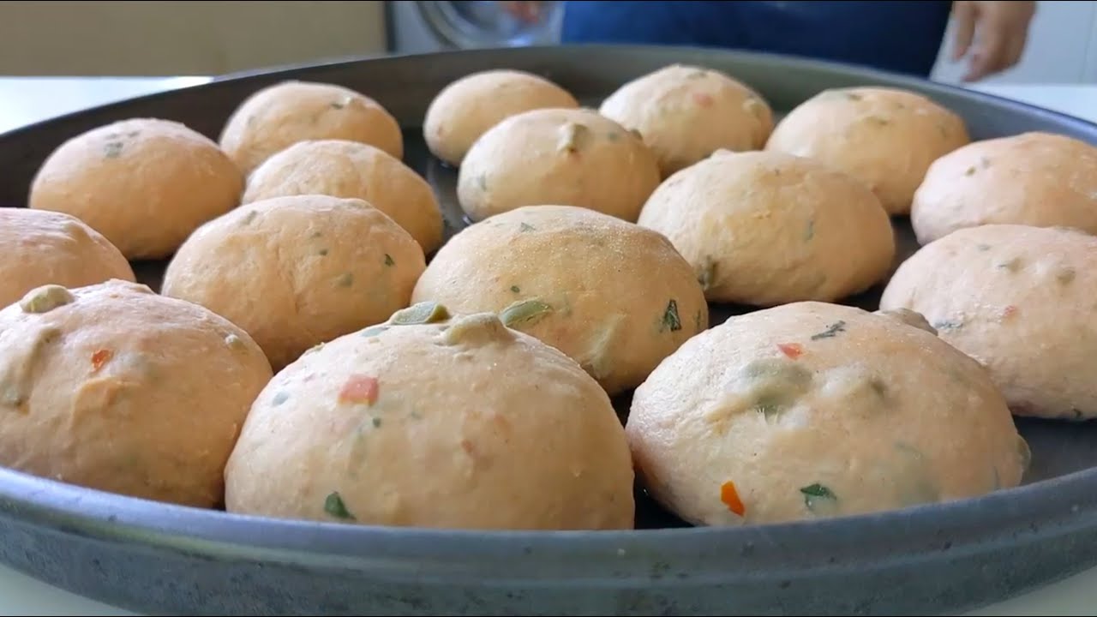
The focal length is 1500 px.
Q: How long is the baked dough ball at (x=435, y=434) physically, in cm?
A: Around 6.8 centimeters
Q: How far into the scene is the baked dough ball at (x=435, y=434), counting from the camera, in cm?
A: Around 26.4 centimeters
